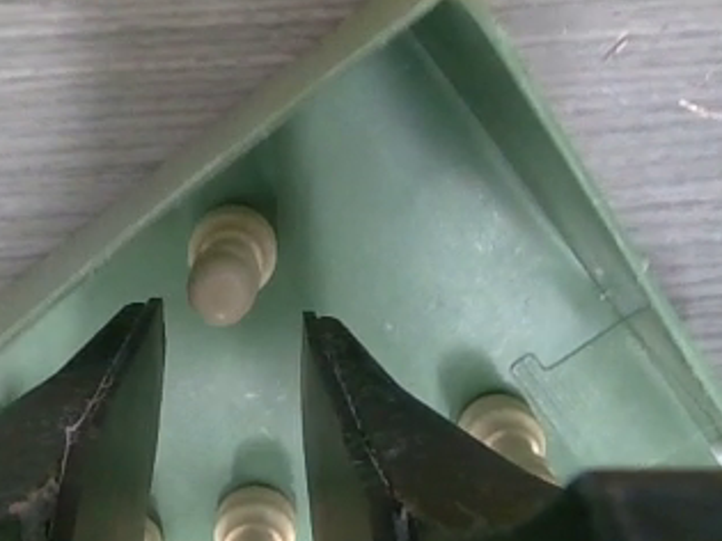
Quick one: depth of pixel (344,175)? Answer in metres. 0.160 m
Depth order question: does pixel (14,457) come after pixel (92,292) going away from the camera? no
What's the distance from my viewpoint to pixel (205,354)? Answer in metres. 0.170 m
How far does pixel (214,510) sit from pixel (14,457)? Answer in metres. 0.104 m
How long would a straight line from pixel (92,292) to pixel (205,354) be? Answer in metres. 0.024 m
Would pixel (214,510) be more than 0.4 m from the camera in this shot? no
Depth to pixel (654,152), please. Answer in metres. 0.165 m
